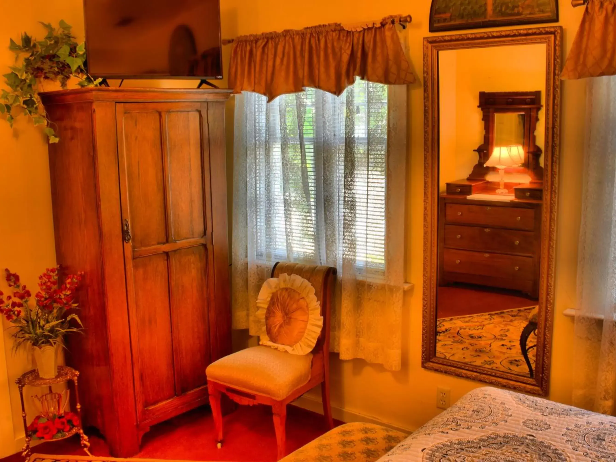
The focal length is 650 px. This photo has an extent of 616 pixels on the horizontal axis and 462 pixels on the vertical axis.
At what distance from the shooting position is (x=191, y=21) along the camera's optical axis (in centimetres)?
327

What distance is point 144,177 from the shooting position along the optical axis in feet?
10.4

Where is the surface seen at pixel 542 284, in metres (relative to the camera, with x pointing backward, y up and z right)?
(-2.80, -0.23, 1.01)

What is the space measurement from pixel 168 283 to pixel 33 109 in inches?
42.0

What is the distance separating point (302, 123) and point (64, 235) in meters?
1.34

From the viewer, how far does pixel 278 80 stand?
334 centimetres

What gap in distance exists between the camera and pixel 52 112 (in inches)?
127

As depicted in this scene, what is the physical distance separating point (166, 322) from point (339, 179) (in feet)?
3.78

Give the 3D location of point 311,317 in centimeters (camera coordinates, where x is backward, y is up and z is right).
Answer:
(-327, -43, 2)

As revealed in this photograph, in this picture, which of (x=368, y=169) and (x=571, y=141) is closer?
(x=571, y=141)

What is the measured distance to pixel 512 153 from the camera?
9.07ft

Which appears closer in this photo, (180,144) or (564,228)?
(564,228)

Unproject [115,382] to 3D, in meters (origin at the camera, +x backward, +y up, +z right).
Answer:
(-3.16, -0.73, -0.93)

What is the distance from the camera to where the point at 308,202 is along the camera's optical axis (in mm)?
3479

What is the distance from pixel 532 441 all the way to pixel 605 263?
972 millimetres

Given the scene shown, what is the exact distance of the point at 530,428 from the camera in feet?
6.69

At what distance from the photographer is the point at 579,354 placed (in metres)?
2.72

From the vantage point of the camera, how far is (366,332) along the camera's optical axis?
3326mm

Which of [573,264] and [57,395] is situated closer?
[573,264]

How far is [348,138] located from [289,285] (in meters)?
0.80

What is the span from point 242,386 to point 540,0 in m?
2.15
